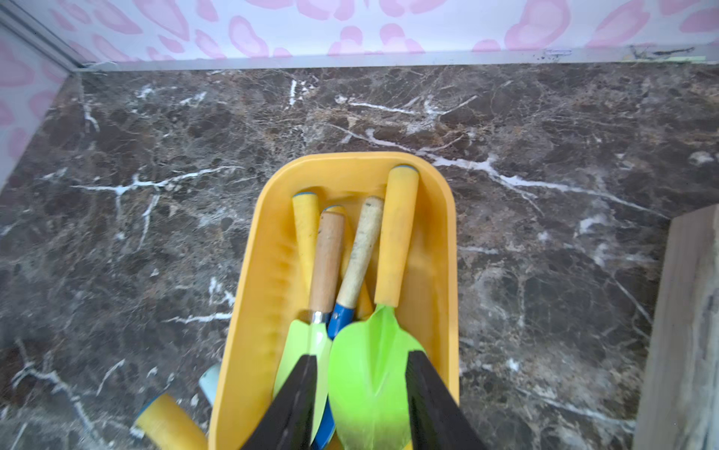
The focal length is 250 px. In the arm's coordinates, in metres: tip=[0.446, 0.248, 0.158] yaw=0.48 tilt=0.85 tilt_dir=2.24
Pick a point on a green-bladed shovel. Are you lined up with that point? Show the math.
Green-bladed shovel: pixel (370, 370)
Where the gripper would land if lowered vertically: (383, 352)
Gap right in the image ~ -0.010 m
Gap up in the image ~ -0.011 m
Image right, in the arm's axes = (cos(yaw), sin(yaw)) = (cos(0.48), sin(0.48)) = (0.887, 0.462)
Image up, in the arm's axes = (-sin(yaw), cos(yaw)) = (-0.462, 0.887)
Move = gap right * image right + gap up * image up = -0.010 * (0.887, 0.462) + (-0.011) * (-0.462, 0.887) = (-0.004, -0.014) m
New position = tip + move = (0.446, 0.248) + (-0.004, -0.014) = (0.442, 0.234) m
Distance to move = sqrt((-0.004)**2 + (-0.014)**2) = 0.015 m
Lined up (within 0.02 m)? 0.015 < 0.02, so yes
